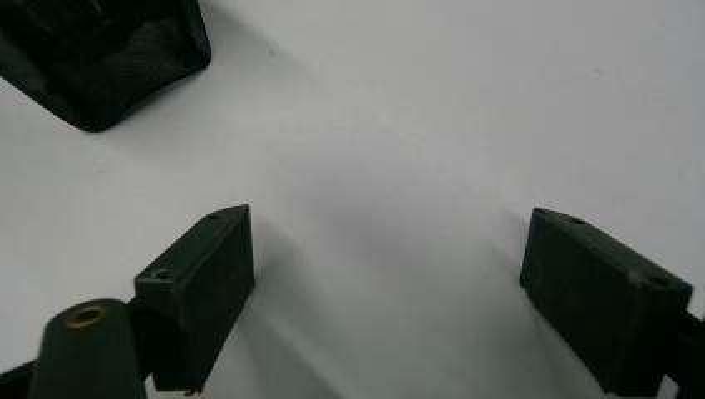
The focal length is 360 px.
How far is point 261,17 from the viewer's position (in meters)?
0.160

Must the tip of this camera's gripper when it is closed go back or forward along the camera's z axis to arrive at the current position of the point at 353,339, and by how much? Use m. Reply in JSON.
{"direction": "back", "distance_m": 0.019}

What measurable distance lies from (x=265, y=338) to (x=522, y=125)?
0.110 meters

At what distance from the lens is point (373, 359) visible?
0.300 feet

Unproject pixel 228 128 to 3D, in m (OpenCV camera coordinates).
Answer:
(-0.044, -0.025, 0.129)

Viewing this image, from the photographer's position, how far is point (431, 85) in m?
0.139

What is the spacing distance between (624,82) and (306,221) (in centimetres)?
13.3

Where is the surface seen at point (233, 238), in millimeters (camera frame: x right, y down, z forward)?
(-25, 8, 75)

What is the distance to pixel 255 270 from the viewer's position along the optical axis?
0.103 metres

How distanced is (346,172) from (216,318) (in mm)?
63

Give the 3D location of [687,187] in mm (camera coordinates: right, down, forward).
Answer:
(108, -4, 116)

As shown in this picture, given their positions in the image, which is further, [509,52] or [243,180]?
[509,52]

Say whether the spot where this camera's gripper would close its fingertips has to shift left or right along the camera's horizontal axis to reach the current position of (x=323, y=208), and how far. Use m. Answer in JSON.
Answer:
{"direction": "left", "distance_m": 0.018}

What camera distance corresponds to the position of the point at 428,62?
5.71 inches

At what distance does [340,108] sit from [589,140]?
0.290 feet

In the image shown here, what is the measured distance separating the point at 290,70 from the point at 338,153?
1.79 inches

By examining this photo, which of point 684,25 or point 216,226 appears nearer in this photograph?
point 216,226

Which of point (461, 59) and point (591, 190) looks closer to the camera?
point (591, 190)

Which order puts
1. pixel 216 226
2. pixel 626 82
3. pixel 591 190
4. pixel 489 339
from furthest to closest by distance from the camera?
pixel 626 82
pixel 591 190
pixel 489 339
pixel 216 226

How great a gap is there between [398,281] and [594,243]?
0.050 meters

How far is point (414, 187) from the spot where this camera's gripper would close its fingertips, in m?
0.016

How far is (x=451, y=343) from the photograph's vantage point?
3.67 inches

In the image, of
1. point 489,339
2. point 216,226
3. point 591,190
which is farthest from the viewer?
point 591,190

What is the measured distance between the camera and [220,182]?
4.64 inches

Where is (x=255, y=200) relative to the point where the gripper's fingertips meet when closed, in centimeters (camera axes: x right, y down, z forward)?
(-3.9, -0.6, 0.2)

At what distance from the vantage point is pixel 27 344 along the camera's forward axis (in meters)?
0.088

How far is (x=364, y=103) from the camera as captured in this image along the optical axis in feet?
0.440
